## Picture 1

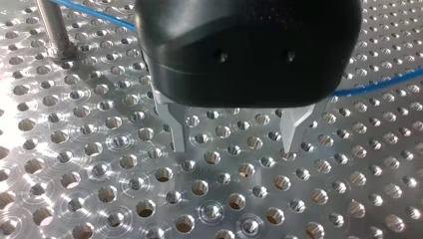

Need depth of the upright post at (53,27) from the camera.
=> The upright post at (53,27) sits about 18.5 centimetres away.
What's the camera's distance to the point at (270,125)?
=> It's about 18.9 centimetres away.
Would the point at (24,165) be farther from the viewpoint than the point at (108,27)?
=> no
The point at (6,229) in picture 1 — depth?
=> Roughly 13.2 centimetres from the viewpoint.
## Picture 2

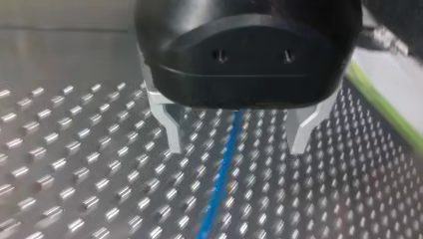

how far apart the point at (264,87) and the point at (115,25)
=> Straight line: 25.2 centimetres.
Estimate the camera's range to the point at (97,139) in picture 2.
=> About 20.7 centimetres from the camera.
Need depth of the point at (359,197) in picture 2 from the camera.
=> The depth is 29.2 centimetres.
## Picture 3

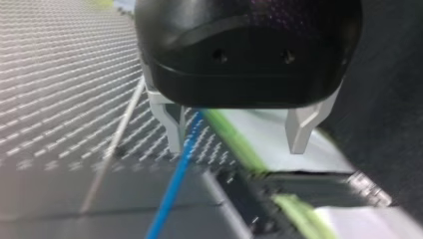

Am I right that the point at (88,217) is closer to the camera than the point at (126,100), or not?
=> yes
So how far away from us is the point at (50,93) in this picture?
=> That's 34.8 centimetres.
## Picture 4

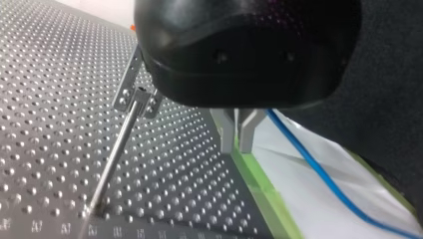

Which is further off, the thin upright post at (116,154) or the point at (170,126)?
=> The point at (170,126).
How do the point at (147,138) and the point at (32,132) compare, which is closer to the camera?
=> Going with the point at (32,132).
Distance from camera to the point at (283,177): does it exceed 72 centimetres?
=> no
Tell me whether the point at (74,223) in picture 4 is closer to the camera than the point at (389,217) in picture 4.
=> yes
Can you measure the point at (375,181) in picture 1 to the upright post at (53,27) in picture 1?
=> Straight line: 21.0 centimetres.
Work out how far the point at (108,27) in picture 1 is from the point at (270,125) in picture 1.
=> The distance is about 14.1 centimetres.
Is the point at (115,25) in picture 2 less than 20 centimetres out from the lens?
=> no
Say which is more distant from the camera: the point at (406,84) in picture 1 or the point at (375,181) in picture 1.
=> I'd go with the point at (406,84) in picture 1.
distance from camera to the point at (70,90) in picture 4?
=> Its depth is about 41.0 centimetres.
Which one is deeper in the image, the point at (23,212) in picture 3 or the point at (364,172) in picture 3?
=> Looks like the point at (364,172) in picture 3.
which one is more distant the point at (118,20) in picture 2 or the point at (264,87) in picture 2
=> That's the point at (118,20) in picture 2.
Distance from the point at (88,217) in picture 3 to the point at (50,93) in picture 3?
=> Just about 18.2 centimetres.
